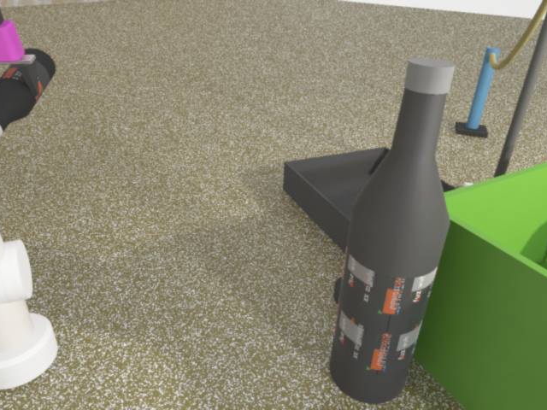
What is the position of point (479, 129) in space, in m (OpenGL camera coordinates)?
(0.512, 0.188, -1.046)

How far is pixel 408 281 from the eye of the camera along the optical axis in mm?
322

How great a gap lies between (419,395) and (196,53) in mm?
1676

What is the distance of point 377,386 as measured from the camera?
38.3 centimetres

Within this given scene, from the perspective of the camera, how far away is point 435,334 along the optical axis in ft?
1.33

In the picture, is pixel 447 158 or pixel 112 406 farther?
pixel 447 158

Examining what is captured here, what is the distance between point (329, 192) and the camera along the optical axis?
75.2cm

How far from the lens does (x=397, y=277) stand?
1.053 ft

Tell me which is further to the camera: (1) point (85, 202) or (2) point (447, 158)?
(2) point (447, 158)

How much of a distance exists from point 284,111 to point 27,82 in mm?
636

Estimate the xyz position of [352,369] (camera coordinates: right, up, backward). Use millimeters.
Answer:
(72, -149, -384)

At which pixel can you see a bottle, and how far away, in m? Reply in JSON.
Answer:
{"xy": [13, 97], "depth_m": 0.658}

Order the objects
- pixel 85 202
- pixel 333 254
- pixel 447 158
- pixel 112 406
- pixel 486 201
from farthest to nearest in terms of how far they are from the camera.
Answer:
pixel 447 158, pixel 85 202, pixel 333 254, pixel 486 201, pixel 112 406

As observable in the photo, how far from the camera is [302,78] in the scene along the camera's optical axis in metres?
1.50

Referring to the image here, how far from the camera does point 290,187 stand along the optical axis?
0.73m

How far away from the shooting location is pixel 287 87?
54.21 inches

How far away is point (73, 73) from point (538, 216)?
1.40 meters

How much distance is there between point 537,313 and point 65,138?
0.92m
